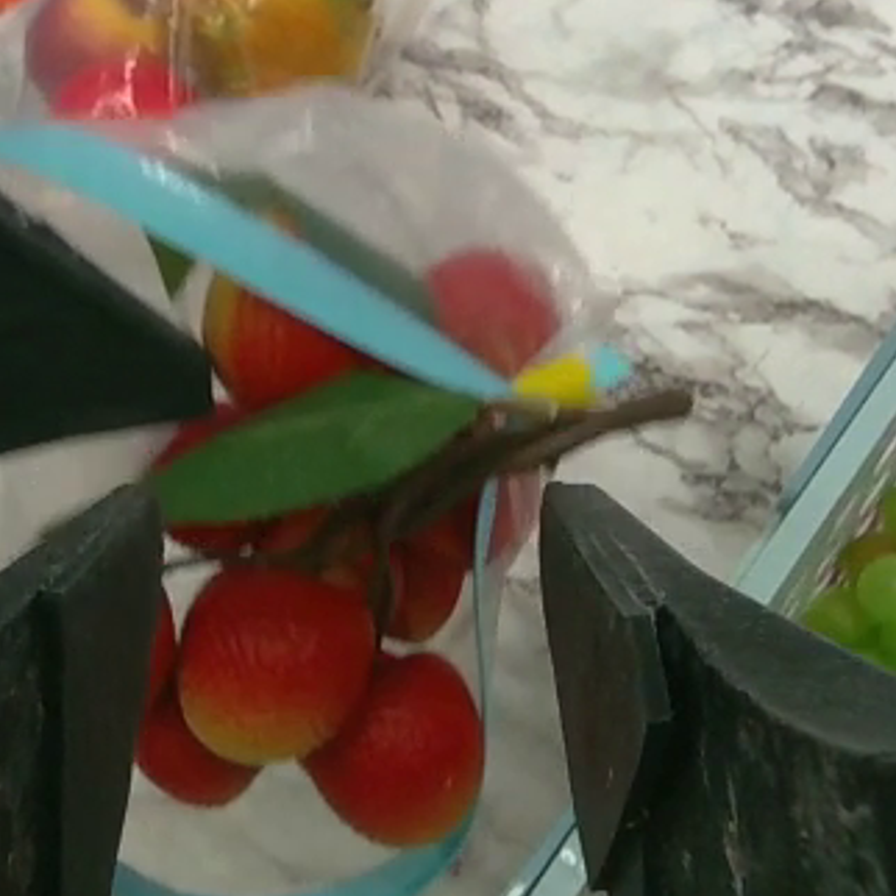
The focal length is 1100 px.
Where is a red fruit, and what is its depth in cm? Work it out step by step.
Location: (399, 774)
Endpoints: (355, 827), (464, 686)
Size in pixels = √((464 − 355)² + (827 − 686)²) = 178 px
True size ≈ 3.6 cm
Depth = focal length × true size / size in pixels = 1100 × 3.6 / 178 = 22.2 cm
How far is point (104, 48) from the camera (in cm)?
49.3
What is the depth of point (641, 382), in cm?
44.4
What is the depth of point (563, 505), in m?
0.135
